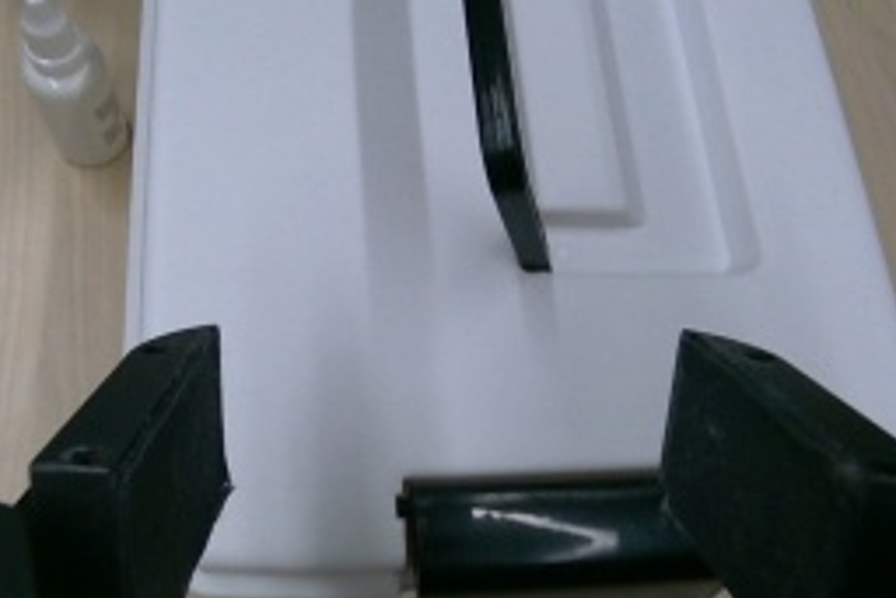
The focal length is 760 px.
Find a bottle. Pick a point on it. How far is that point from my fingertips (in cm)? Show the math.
Where the fingertips would meet: pixel (430, 365), depth ≈ 11.2 cm
Bottle: pixel (64, 68), depth ≈ 27.3 cm
Forward = object depth - fingertip depth = 27.3 - 11.2 = 16.1 cm
Right of the fingertips ≈ -11.9 cm
Down from the fingertips ≈ -9.8 cm
Distance = √(forward² + right² + down²) = √(16.1² + (-11.9)² + (-9.8)²) = 22.3 cm
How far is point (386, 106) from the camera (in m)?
0.18
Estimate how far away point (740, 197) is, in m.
0.18
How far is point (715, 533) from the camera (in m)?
0.09
